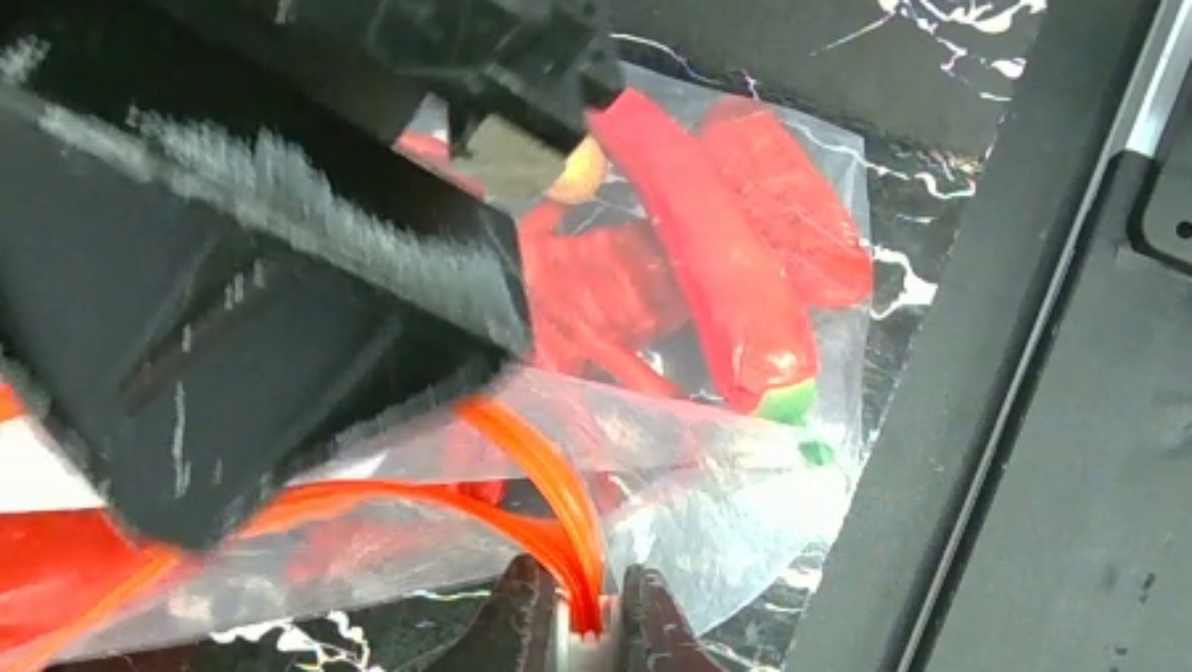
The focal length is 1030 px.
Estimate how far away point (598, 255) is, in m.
0.326
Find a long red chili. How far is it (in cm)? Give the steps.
Position in the image: (749, 316)
Edges: (674, 274), (757, 234)
Apparent span = sqrt((757 - 674)^2 + (274 - 234)^2) = 92 px
Real span ≈ 3.0 cm
Distance from the camera = focal length * real span / apparent span = 1030 * 3.0 / 92 = 33.6 cm
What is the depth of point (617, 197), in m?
0.330
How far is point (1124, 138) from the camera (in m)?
0.356
